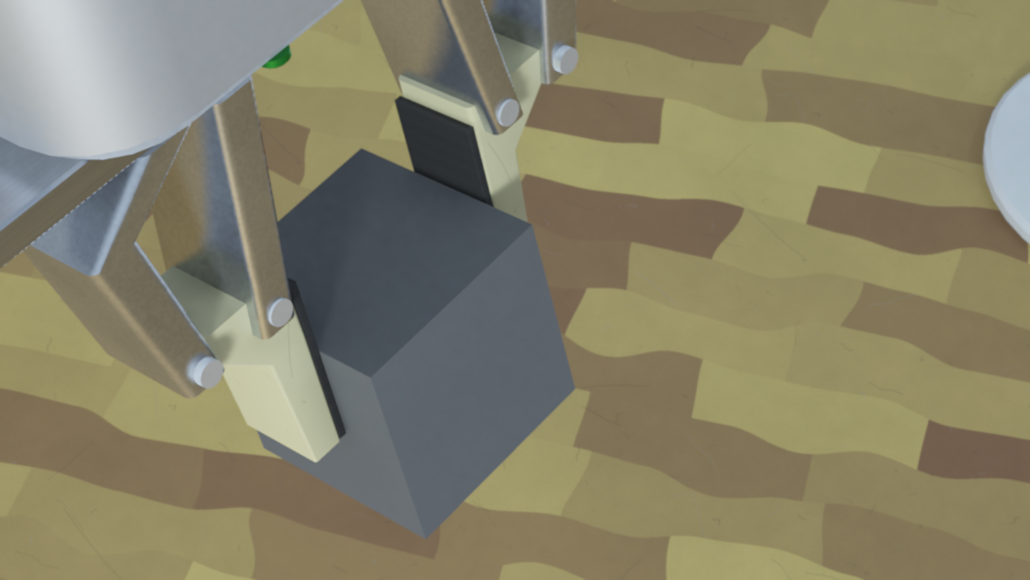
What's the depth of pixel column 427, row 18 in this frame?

The camera is 38.7 cm from pixel column 427, row 18.

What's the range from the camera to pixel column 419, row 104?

Pixel column 419, row 104 sits about 40.7 cm away.

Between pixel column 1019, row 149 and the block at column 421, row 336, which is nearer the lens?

That's the block at column 421, row 336.

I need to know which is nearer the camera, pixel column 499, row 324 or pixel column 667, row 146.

The closer one is pixel column 499, row 324.

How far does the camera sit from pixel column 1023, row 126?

I'd estimate 89.9 cm.

